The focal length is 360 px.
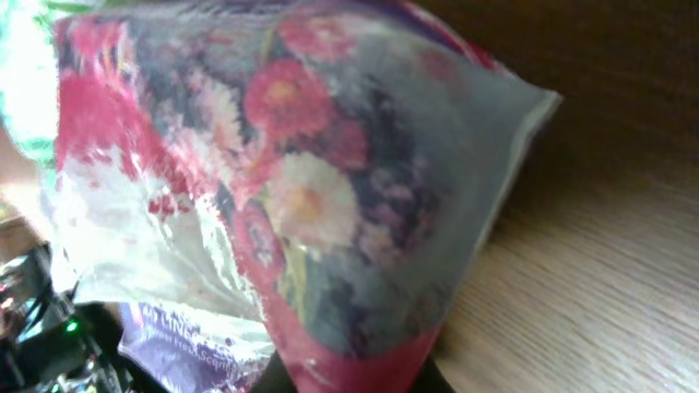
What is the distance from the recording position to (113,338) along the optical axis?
44.0 cm

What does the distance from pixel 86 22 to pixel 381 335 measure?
90 mm

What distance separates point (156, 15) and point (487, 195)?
75mm

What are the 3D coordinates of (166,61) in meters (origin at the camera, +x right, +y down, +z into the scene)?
(-0.035, -0.026, 0.069)

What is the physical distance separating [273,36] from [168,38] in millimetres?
24

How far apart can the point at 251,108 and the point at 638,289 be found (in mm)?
87

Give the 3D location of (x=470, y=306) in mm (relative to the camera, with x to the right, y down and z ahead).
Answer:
(36, 32, 102)

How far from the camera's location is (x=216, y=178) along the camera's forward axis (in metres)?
0.065

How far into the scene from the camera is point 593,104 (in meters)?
0.069

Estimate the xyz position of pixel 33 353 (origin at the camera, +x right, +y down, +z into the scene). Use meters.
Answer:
(-0.380, 0.192, 0.426)

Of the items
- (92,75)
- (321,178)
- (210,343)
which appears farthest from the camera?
(210,343)

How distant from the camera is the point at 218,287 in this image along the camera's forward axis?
82 mm

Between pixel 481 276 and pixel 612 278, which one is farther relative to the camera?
pixel 481 276

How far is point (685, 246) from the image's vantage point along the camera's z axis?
6.7cm

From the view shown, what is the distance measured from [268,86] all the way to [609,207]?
0.073 m

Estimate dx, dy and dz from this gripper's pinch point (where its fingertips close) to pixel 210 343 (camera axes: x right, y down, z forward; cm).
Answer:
(-3.8, 0.7, 0.4)

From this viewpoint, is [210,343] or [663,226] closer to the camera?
[663,226]

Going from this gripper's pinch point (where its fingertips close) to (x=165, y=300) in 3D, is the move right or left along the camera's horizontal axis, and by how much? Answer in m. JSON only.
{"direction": "left", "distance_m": 0.046}

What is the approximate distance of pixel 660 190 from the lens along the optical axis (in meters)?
0.067

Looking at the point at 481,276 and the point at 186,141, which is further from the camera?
the point at 481,276

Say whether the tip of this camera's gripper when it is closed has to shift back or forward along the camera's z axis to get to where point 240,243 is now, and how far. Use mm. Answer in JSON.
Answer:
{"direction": "back", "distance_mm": 32}

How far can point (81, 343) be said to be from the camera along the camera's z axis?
44.4cm

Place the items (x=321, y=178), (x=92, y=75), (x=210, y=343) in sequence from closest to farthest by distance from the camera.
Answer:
1. (x=321, y=178)
2. (x=92, y=75)
3. (x=210, y=343)

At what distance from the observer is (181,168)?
0.071m

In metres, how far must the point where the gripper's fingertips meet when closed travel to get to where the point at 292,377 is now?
0.035

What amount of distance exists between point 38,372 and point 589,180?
589mm

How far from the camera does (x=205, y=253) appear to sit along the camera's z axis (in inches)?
3.12
